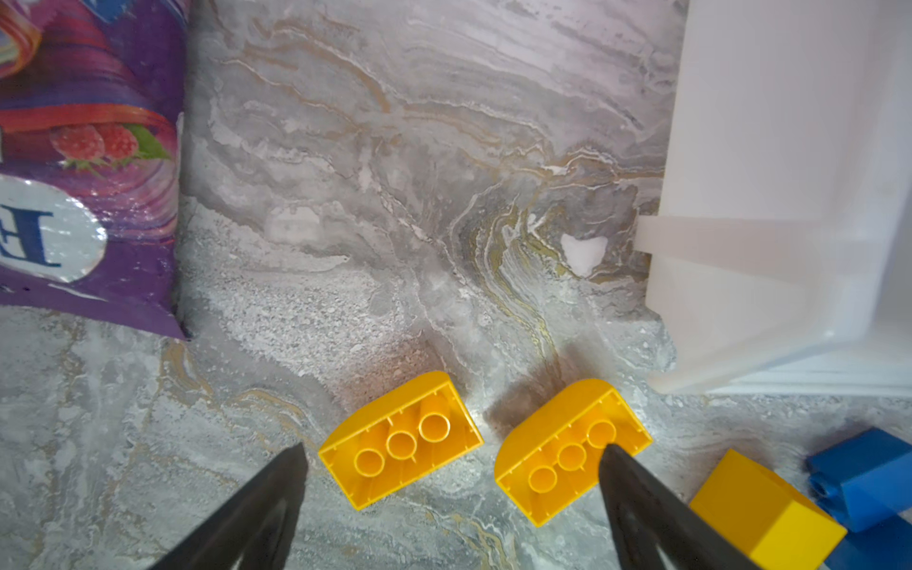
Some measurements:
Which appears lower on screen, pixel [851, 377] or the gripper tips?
The gripper tips
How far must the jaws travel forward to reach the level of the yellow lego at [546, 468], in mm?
Around 31mm
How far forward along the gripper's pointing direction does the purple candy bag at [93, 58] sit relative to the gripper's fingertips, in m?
Around 0.06m
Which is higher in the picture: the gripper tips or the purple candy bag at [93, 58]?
The purple candy bag at [93, 58]
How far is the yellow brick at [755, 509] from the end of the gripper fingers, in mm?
Around 157mm
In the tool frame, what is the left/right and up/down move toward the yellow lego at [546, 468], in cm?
Right by 4cm and down by 5cm
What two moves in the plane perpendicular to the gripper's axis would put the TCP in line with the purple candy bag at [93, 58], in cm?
Left by 11cm and up by 10cm
